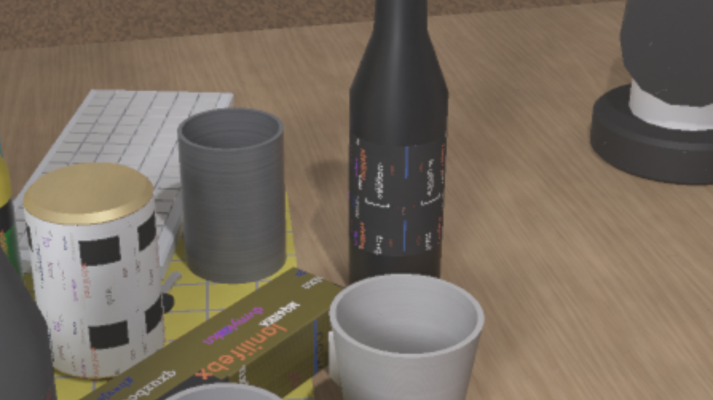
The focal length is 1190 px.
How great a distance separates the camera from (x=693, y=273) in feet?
2.644

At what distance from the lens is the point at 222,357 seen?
25.26 inches

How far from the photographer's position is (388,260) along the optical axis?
0.744 meters

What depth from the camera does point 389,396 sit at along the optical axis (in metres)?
0.586

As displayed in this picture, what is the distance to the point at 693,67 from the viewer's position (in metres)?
0.888

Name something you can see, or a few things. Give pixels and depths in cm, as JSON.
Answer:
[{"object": "cup", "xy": [405, 386], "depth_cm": 58.1}, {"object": "bottle", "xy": [397, 125], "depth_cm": 70.1}]

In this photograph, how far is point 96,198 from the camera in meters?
0.655
